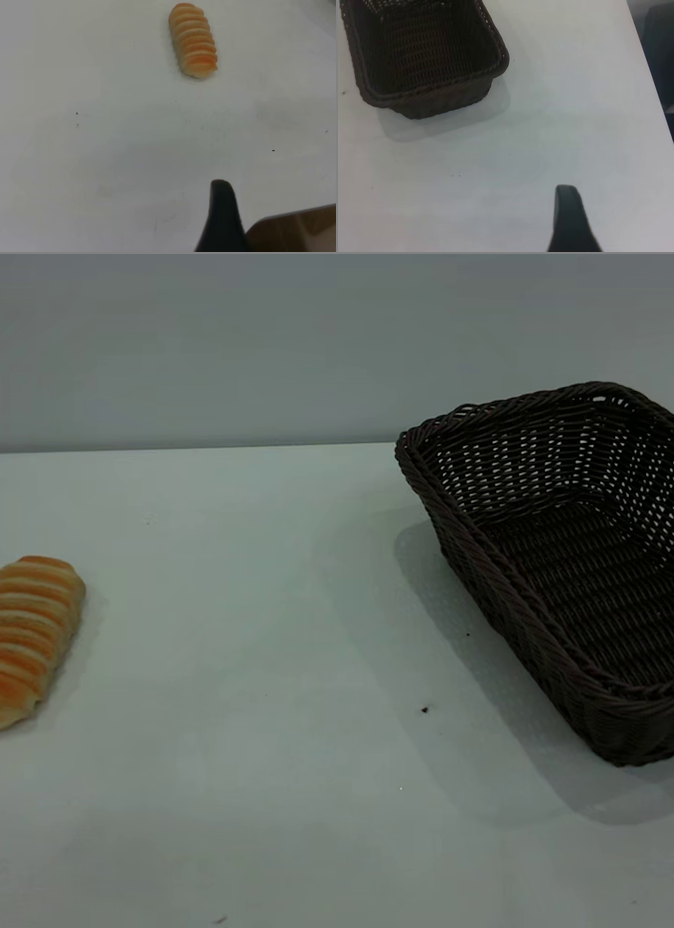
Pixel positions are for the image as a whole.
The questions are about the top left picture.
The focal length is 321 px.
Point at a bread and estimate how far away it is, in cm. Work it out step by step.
Pixel: (193, 40)
Edge pixels: (173, 46), (212, 34)
Size in the image = √((212 − 173)² + (46 − 34)²) = 41 px
Real size ≈ 6.7 cm
Distance = focal length × real size ÷ size in the image = 321 × 6.7 ÷ 41 = 52.5 cm
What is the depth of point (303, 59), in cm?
53.7
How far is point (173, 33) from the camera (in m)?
0.543
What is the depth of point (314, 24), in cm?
57.2
